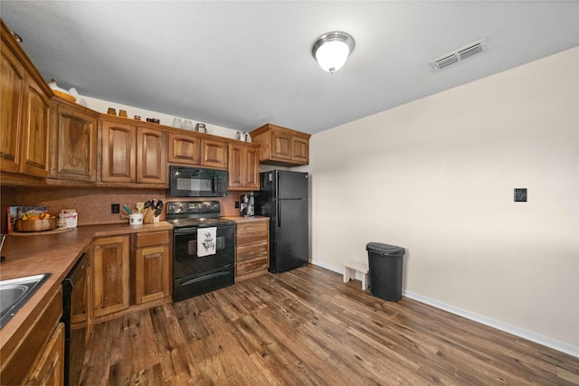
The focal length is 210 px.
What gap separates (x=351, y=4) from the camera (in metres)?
1.28

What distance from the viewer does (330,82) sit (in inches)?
84.7

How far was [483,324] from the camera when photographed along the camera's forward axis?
2.04 m

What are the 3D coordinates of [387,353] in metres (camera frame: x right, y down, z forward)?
(0.80, 1.31, 1.68)

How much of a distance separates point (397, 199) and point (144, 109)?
11.9 ft

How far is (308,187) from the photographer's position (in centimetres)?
373

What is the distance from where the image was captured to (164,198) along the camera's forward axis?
114 inches

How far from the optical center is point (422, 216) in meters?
2.51

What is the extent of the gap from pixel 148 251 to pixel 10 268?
1230 millimetres

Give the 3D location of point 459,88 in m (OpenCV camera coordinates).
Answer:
(1.83, -1.13, 2.22)

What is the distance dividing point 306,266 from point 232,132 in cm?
272

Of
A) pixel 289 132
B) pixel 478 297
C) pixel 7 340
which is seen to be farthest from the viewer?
pixel 289 132

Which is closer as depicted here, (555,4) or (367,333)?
(555,4)

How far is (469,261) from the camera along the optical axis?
2.16m

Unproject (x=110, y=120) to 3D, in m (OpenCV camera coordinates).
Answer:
(-1.99, -0.81, 2.29)

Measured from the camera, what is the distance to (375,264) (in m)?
2.55

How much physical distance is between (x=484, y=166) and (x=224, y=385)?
2.95 meters

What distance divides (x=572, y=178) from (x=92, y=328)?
4.36 metres

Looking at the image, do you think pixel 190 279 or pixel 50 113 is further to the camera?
pixel 190 279

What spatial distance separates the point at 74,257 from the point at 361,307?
256 centimetres

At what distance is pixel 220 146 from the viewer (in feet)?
10.1

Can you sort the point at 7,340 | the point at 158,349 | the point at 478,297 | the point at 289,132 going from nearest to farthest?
the point at 7,340 < the point at 158,349 < the point at 478,297 < the point at 289,132

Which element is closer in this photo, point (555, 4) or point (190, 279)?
point (555, 4)
